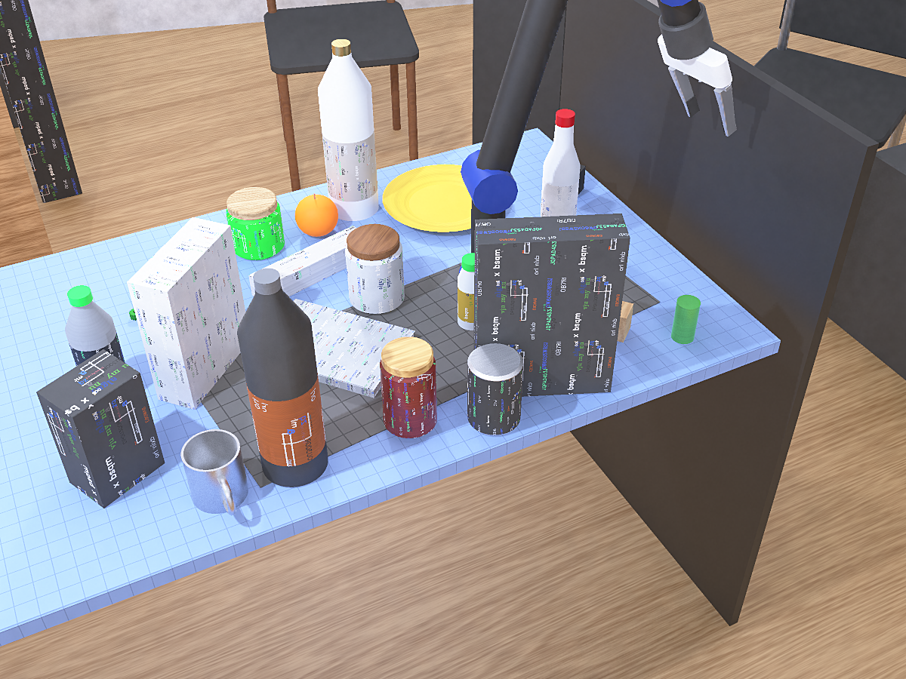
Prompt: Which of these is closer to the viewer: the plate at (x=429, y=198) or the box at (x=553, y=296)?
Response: box

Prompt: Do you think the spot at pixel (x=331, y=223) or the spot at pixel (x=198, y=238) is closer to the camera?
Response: spot at pixel (x=198, y=238)

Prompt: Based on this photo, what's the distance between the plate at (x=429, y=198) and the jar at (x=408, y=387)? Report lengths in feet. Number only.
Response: 2

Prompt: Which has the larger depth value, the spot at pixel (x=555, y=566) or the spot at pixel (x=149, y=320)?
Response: spot at pixel (x=555, y=566)

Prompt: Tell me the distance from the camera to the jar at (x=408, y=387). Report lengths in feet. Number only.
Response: 4

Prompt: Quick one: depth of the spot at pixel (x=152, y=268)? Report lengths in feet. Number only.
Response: 4

